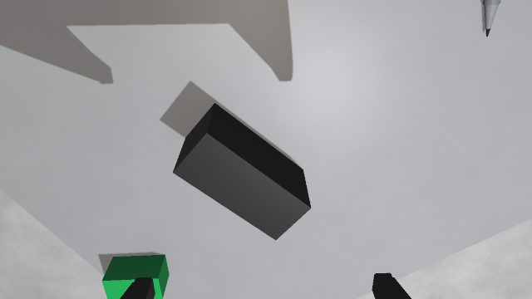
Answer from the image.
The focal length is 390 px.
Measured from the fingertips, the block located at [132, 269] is 19.7 centimeters away.
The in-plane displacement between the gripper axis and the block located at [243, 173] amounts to 1.1 centimeters to the left and 0.2 centimeters up.
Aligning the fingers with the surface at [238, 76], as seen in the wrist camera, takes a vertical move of 5.0 centimeters up.
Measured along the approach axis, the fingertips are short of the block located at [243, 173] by 9.0 centimeters.
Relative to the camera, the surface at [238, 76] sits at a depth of 26.1 centimeters.
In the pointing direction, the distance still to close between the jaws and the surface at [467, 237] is 14.4 centimeters.
